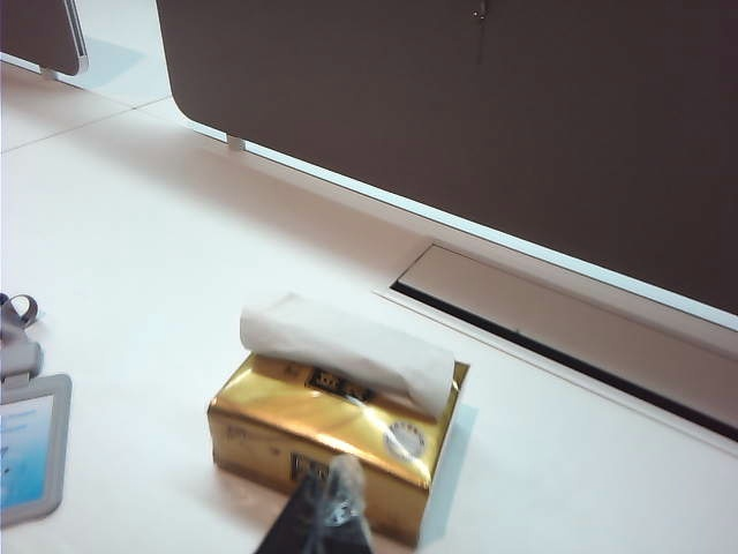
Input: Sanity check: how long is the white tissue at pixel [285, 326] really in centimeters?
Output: 13 cm.
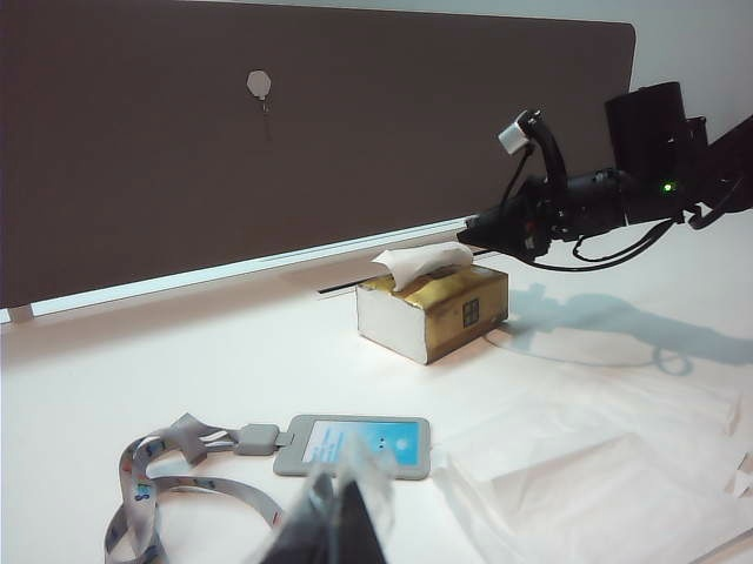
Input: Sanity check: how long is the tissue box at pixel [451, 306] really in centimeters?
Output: 17 cm.
